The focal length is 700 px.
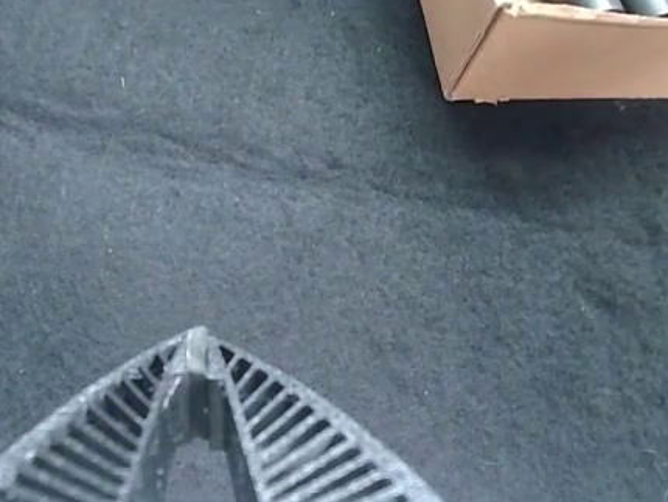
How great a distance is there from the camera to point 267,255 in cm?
21.1

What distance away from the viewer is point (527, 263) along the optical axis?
23.0 centimetres

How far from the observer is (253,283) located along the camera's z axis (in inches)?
8.16

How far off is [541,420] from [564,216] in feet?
0.221

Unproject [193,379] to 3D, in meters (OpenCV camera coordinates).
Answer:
(-0.024, 0.022, 0.118)

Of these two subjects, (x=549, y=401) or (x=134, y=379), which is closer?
(x=134, y=379)

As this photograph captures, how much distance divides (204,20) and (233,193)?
0.215ft

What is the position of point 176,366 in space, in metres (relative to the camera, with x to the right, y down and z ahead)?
(-0.026, 0.019, 0.117)

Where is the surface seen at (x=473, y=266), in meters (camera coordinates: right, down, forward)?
(0.043, 0.005, 0.225)

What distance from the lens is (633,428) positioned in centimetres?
21.7

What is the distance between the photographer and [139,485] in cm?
9.5

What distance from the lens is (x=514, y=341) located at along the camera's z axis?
0.719 feet

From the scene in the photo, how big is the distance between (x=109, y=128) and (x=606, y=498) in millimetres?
180

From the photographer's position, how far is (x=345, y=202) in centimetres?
22.3

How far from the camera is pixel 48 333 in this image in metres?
0.189

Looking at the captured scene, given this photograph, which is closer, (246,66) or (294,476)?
(294,476)

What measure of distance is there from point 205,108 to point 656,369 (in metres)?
0.160

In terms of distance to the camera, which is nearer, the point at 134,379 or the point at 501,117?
the point at 134,379

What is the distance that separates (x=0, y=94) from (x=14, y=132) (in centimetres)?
1.5

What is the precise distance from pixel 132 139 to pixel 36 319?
0.205 ft

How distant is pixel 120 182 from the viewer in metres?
0.209
